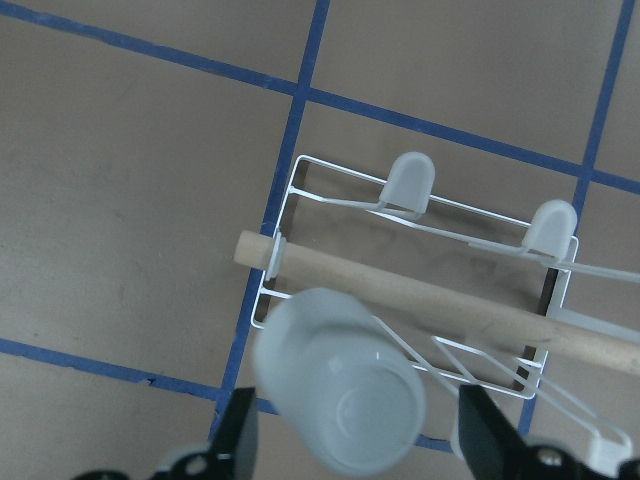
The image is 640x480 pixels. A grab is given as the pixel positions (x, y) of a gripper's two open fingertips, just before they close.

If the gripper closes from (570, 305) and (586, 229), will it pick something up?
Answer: Yes

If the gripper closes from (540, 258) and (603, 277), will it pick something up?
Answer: Yes

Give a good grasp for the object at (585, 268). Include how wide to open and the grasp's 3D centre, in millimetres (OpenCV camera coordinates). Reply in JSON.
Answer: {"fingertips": [[568, 285], [576, 246]], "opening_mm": 26, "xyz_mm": [166, 17, 308]}

